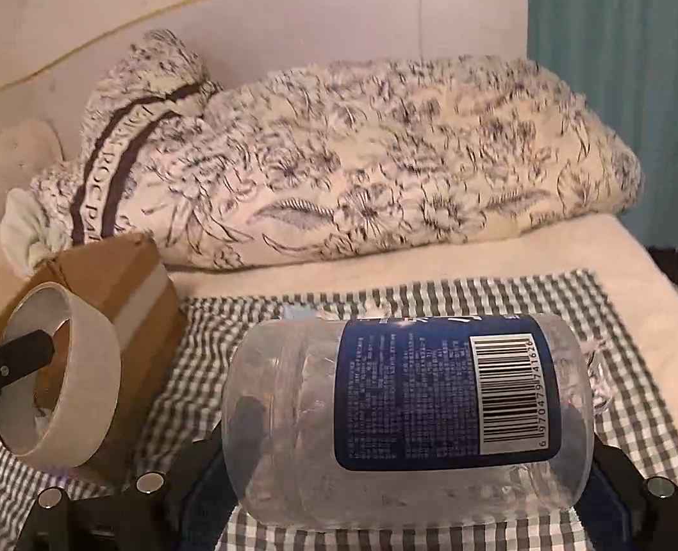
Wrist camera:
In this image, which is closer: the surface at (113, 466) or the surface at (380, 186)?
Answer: the surface at (113, 466)
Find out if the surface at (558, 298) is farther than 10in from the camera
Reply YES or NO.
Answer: YES
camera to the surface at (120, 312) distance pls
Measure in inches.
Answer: approx. 15.2in
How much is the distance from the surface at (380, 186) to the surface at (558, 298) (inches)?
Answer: approx. 12.1in
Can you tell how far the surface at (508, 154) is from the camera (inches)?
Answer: approx. 23.5in
